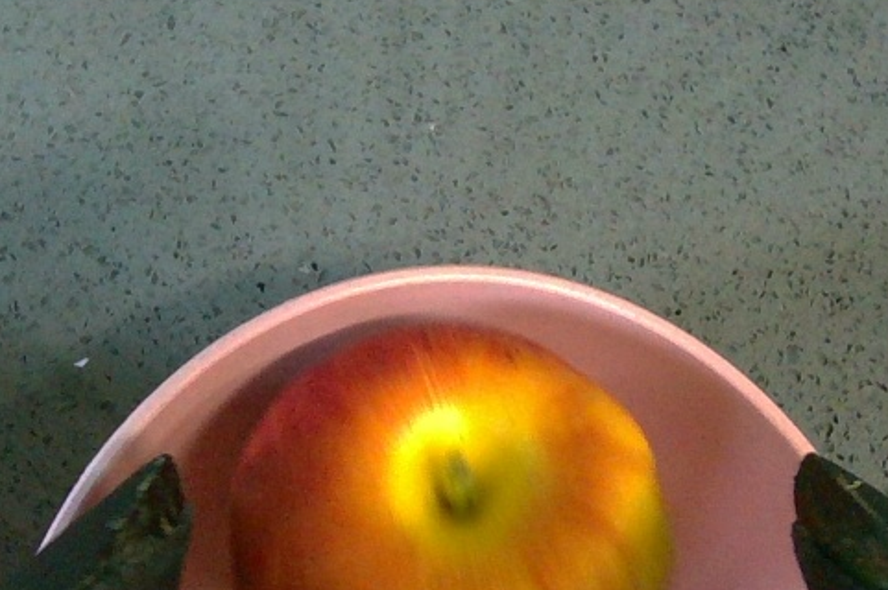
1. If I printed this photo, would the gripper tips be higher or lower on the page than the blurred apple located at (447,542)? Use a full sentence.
The gripper tips are higher in the photo.
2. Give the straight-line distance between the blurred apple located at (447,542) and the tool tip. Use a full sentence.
The Euclidean distance from the gripper fingertips to the blurred apple located at (447,542) is 1.1 centimeters.
